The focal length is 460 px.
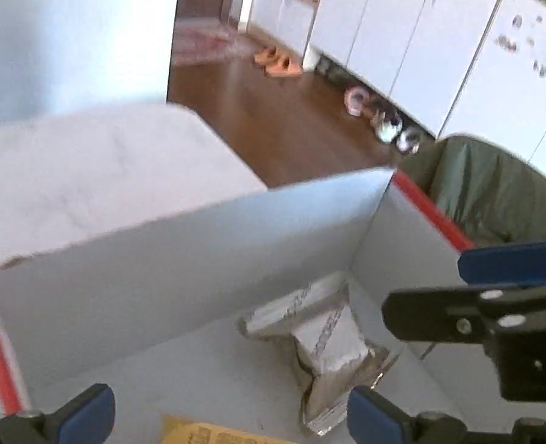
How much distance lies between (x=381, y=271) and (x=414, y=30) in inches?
73.85

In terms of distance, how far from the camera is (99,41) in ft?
3.61

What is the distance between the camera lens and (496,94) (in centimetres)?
164.5

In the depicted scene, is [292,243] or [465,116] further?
[465,116]

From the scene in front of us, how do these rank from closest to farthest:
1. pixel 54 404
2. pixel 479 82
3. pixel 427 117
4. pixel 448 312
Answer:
pixel 448 312
pixel 54 404
pixel 479 82
pixel 427 117

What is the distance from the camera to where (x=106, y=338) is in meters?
0.26

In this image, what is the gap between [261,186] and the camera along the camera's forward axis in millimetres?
453

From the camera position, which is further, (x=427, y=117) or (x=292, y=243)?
(x=427, y=117)

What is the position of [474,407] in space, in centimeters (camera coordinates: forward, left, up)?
(30.2, -15.7, -13.5)

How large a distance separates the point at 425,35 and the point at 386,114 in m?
0.48

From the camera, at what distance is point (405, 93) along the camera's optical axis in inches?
81.19

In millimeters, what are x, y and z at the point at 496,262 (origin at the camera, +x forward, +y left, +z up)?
(196, -106, -16)

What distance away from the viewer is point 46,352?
23.3cm

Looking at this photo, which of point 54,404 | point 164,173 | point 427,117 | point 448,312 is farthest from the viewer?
point 427,117

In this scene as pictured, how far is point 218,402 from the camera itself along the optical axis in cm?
27.8

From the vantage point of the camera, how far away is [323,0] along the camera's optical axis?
230.0 cm

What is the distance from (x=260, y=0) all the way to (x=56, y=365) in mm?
2928

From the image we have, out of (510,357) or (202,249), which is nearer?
(510,357)

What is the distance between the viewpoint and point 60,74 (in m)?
1.09

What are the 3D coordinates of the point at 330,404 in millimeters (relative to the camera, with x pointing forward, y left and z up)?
(277, -39, -117)

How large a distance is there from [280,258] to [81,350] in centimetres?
14.8

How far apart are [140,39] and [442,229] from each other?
1.12 meters

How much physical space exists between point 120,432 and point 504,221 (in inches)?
22.59
